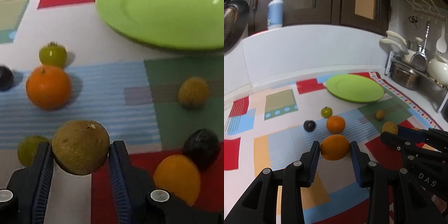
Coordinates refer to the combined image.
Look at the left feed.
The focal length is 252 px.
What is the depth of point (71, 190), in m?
0.170
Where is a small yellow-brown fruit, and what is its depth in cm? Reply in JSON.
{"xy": [193, 92], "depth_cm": 19.6}
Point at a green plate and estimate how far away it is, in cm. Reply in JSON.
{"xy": [175, 11], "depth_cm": 31.8}
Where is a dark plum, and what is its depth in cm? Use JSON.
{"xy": [1, 78], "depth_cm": 24.0}
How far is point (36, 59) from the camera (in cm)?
28.6
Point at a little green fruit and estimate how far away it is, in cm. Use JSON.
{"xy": [53, 54], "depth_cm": 25.3}
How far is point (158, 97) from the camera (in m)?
0.222
